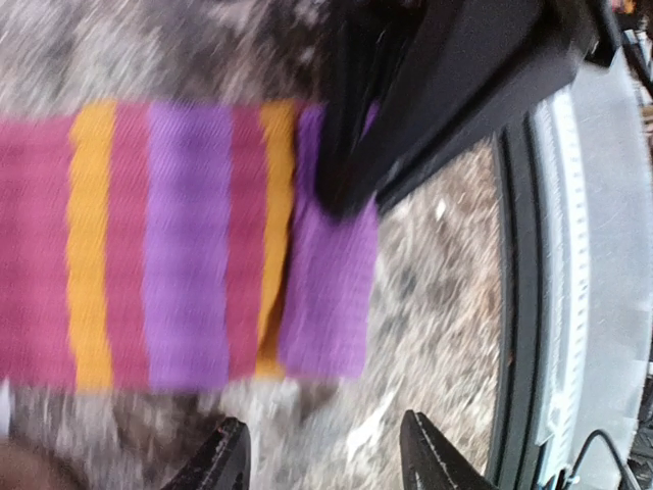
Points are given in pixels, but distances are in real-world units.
point-to-point distance the spot at pixel (37, 293)–the spot at pixel (91, 134): 1.7 inches
depth to the spot at pixel (362, 453): 4.6 inches
distance from camera to the spot at pixel (593, 317): 8.4 inches
